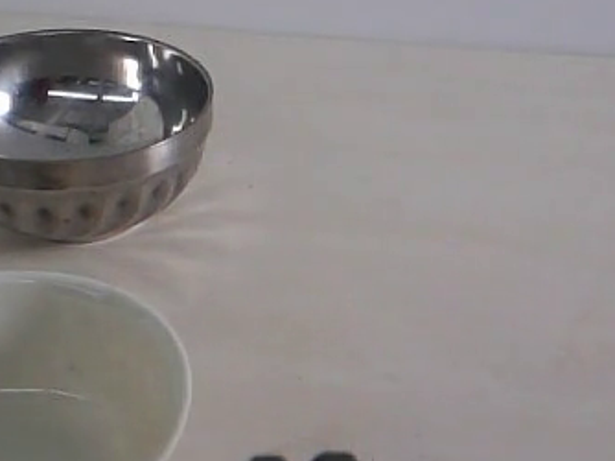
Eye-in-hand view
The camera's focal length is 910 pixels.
estimated depth of pixel (x=299, y=187): 504 mm
Euclidean distance pixel (x=542, y=271) to pixel (x=157, y=218): 197 mm
depth reading for pixel (x=459, y=244): 467 mm
point-to-point distance pixel (x=560, y=401)–pixel (x=394, y=209): 154 mm
viewer distance to pixel (x=280, y=212): 482 mm
depth to pixel (x=542, y=271): 451 mm
